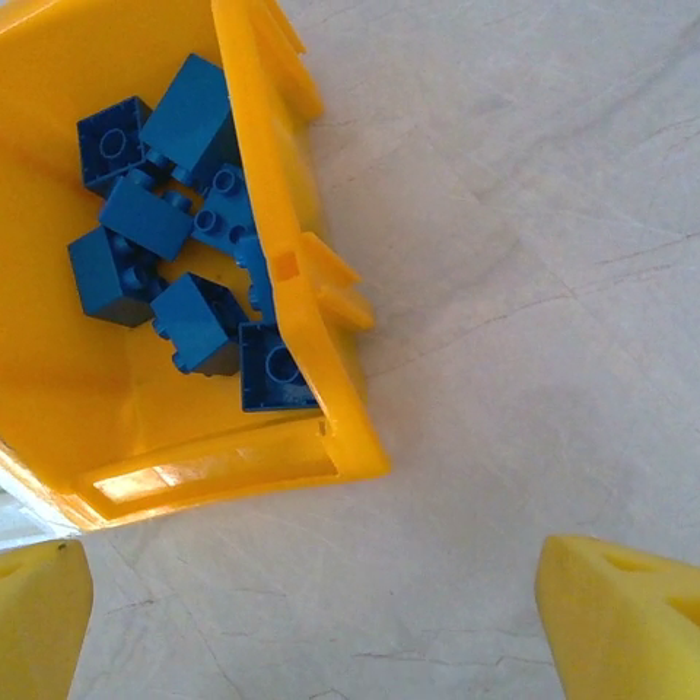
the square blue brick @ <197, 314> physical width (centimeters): 3
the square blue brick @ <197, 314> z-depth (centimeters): 20
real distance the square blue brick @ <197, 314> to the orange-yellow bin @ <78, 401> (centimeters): 6
